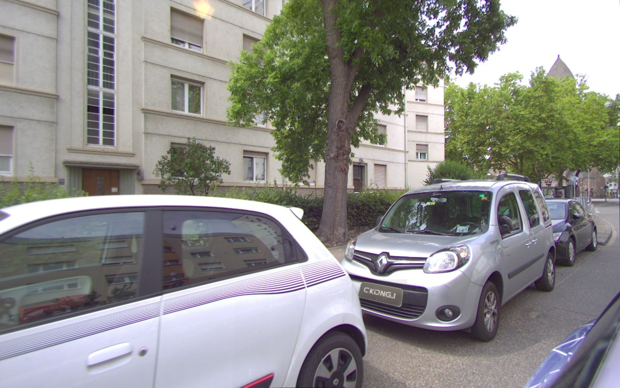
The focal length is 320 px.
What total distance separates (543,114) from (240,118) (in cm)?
4448

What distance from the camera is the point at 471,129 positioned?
40.9m

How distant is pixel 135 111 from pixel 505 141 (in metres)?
39.8

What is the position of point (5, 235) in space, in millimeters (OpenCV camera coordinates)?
(-1229, 180, 1313)

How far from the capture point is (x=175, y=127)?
14.6 m

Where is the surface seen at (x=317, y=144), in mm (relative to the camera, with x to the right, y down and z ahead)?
(429, -1633, 11899)

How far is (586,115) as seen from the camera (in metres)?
45.8

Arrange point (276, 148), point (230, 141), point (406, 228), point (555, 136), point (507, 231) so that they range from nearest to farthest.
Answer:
point (507, 231), point (406, 228), point (276, 148), point (230, 141), point (555, 136)

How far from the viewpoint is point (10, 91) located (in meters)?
11.0

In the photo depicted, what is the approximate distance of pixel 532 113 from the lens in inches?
1545

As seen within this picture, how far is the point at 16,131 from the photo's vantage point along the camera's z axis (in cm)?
1112

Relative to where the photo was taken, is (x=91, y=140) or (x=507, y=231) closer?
(x=507, y=231)

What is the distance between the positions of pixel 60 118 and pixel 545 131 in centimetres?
5003

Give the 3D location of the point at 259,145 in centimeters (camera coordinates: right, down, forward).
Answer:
(-251, -238, 1744)

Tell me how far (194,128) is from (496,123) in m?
36.9

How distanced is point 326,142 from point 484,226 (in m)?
6.27

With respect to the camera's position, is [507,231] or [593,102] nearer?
[507,231]

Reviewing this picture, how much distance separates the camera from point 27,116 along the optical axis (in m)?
11.3

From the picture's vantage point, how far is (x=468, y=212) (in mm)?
6016

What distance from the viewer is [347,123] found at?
9464mm

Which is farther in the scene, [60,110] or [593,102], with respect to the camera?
[593,102]

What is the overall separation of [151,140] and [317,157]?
24.0 ft

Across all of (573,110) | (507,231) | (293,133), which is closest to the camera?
(507,231)
